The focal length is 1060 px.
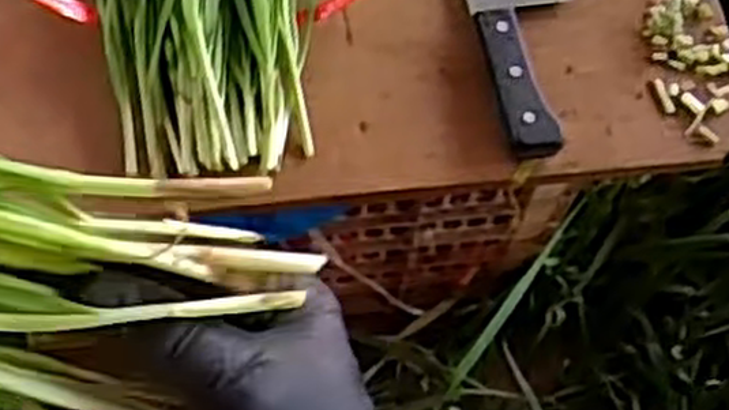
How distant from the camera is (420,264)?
2.678 ft

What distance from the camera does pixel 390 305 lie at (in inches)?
33.32

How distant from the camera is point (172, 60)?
0.593 m

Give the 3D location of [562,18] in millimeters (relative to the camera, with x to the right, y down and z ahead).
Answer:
(120, -113, 644)

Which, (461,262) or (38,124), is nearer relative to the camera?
(38,124)

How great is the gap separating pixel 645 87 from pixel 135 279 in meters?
0.403

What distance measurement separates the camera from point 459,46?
24.45 inches

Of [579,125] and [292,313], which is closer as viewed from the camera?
[292,313]

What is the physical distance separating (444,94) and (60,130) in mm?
219

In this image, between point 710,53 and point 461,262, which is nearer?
point 710,53

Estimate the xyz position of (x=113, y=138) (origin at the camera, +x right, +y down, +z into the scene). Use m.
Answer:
(-0.141, -0.037, 0.591)

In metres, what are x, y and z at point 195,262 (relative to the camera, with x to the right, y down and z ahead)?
(-0.049, 0.016, 0.302)

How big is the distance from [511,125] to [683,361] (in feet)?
1.069

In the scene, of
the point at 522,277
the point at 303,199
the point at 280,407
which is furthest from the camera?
the point at 522,277

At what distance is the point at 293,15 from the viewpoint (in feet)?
2.023

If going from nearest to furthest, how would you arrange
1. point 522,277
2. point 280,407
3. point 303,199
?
point 280,407, point 303,199, point 522,277

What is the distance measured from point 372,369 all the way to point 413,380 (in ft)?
0.108

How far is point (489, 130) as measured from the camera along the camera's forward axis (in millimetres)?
597

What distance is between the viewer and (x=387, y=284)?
2.719 feet

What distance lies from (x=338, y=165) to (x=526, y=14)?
16.0 cm

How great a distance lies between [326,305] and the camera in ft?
1.101

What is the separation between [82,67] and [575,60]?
0.953ft

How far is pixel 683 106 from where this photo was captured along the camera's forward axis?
620 mm
